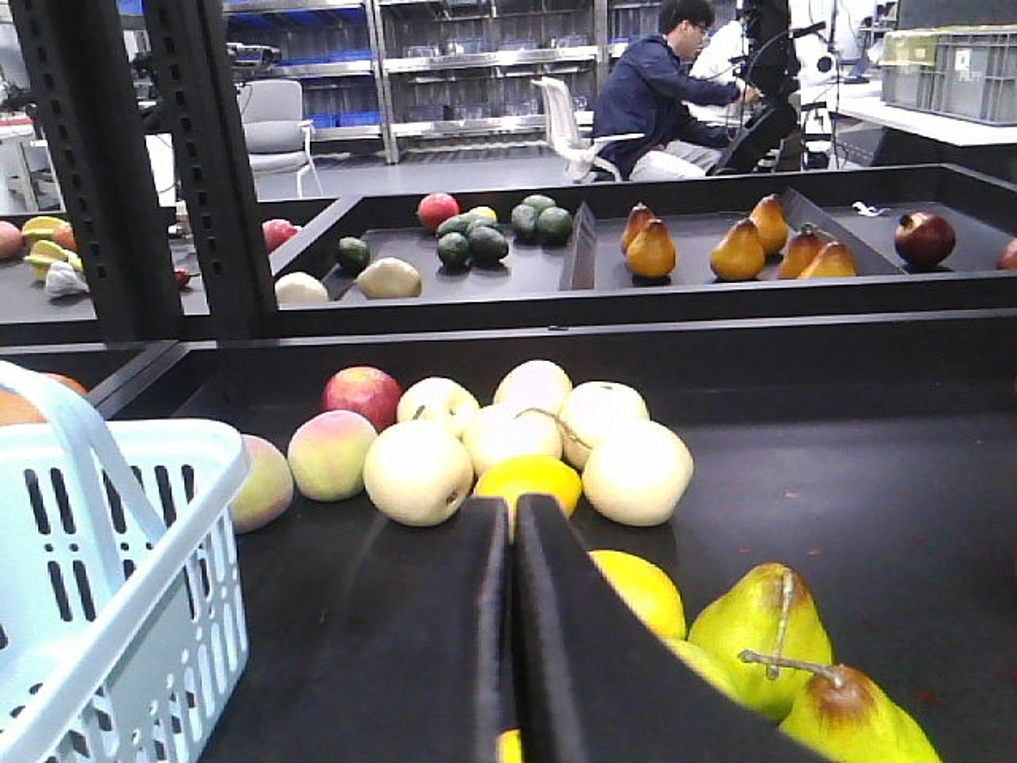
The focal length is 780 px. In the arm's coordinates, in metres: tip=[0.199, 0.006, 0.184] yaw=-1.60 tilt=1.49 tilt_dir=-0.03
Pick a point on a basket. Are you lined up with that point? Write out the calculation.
Basket: at (112, 588)
Where the gripper would land if it went straight down: below the picture
Error right in the picture ≈ -0.162 m
Error up in the picture ≈ 0.158 m
Picture right, in the arm's axes = (cos(yaw), sin(yaw)) = (cos(-1.60), sin(-1.60)) = (-0.029, -1.000)
Picture up, in the arm's axes = (-sin(yaw), cos(yaw)) = (1.000, -0.029)
Move = error right × picture right + error up × picture up = -0.162 × (-0.029, -1.000) + 0.158 × (1.000, -0.029) = (0.163, 0.157) m
Goal = tip + move = (0.199, 0.006) + (0.163, 0.157) = (0.362, 0.163) m
Distance to move = √(0.163² + 0.157²) = 0.226 m
Lined up (within 0.02 m)? 0.226 ≥ 0.02, so no
